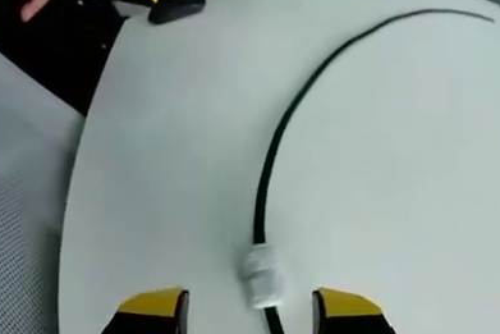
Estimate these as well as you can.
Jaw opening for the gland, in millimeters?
17 mm
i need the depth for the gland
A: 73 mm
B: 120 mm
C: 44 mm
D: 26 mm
B
